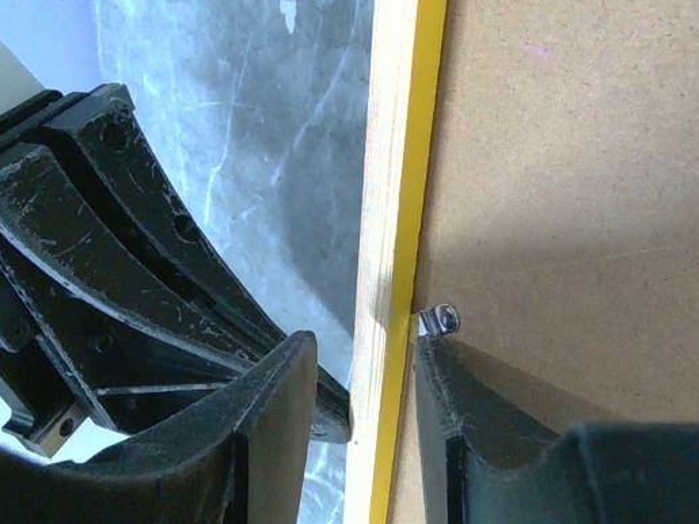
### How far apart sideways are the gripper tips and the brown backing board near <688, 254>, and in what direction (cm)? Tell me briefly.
For the brown backing board near <688, 254>: 5.3 centimeters to the right.

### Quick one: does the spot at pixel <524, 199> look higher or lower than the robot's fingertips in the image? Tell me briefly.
The spot at pixel <524, 199> is higher in the image.

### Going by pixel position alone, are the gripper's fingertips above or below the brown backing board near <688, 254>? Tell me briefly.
The gripper's fingertips appear below the brown backing board near <688, 254> in the shot.

